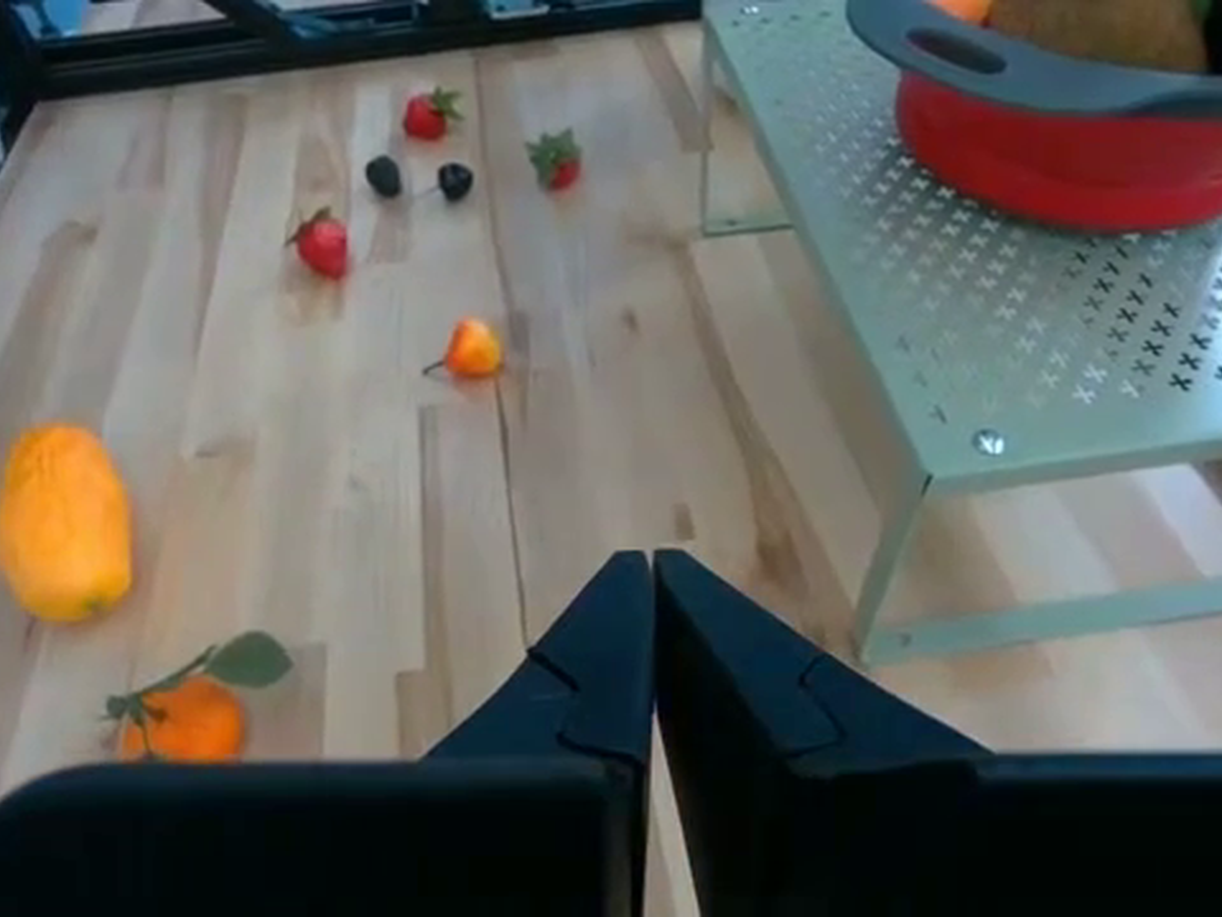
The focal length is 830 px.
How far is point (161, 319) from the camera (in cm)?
51.2
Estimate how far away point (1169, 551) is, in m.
0.38
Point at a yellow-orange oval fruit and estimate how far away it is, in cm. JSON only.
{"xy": [62, 533], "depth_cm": 36.6}
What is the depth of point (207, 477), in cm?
43.4
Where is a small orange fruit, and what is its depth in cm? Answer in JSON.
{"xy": [192, 714], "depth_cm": 32.4}
